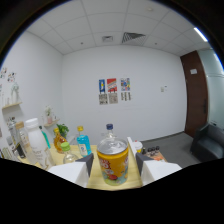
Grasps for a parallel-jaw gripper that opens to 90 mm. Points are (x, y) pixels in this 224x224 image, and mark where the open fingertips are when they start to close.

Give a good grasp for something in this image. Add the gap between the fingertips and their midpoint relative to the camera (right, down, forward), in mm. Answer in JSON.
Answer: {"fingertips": [[92, 159], [133, 154]], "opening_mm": 76, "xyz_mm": [2, 82, 143]}

